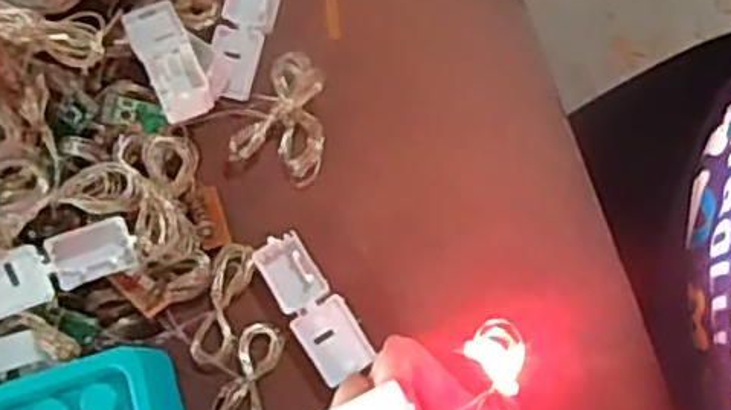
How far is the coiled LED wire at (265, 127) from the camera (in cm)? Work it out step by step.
Edge pixels: (294, 52), (294, 185)
Physical size ≈ 5.0 cm
Apparent size = 185 − 52 = 133 px
Focal length ≈ 880 px
Distance from the camera = focal length × physical size / apparent size = 880 × 5.0 / 133 = 33.1 cm
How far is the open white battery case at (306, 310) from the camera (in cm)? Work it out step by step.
Edge pixels: (270, 237), (355, 375)
Physical size ≈ 5.8 cm
Apparent size = √((355 − 270)² + (375 − 237)²) = 162 px
Distance from the camera = focal length × physical size / apparent size = 880 × 5.8 / 162 = 31.5 cm
